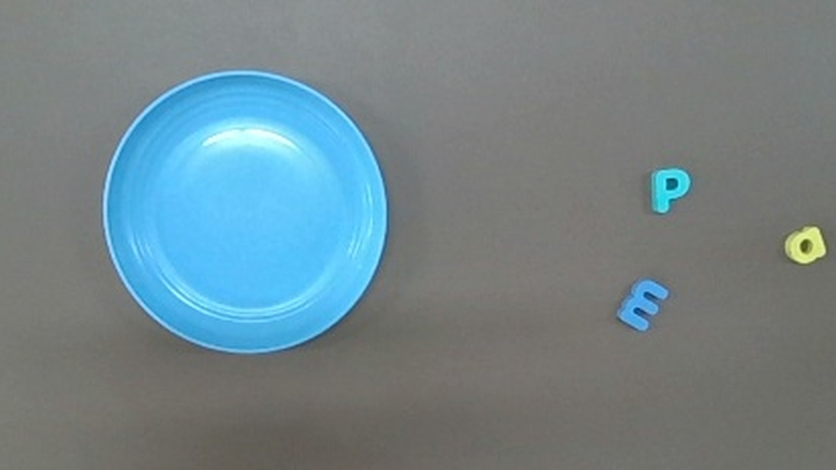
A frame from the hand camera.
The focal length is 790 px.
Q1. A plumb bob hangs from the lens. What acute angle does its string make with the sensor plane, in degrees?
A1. 80 degrees

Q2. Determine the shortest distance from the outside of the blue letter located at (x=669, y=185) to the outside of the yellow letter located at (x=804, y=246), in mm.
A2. 88 millimetres

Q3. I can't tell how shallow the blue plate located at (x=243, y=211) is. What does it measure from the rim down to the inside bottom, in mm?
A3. 19 millimetres

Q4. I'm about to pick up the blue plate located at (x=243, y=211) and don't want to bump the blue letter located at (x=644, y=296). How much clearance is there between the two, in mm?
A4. 188 millimetres

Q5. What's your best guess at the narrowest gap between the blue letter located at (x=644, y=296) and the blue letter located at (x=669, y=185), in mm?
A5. 52 millimetres

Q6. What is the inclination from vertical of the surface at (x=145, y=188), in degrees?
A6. 65 degrees

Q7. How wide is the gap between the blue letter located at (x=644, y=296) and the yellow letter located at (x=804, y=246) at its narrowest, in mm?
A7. 94 millimetres

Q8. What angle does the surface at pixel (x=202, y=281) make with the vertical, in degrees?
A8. 86 degrees

